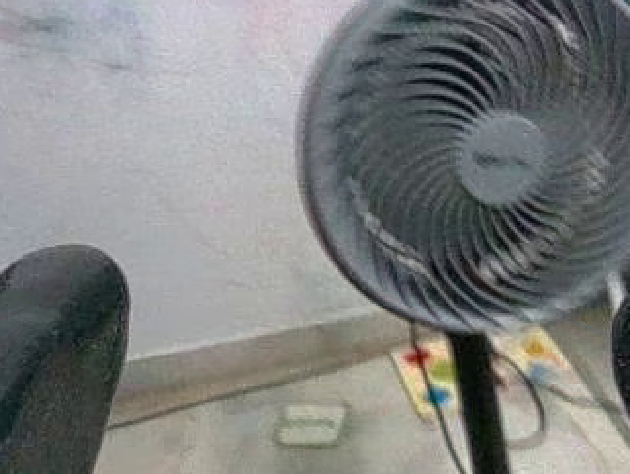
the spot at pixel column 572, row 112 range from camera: 531 mm
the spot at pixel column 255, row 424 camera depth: 1288 mm
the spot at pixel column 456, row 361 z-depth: 700 mm
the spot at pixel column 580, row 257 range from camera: 560 mm
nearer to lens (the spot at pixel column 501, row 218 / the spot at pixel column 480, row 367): The spot at pixel column 501, row 218
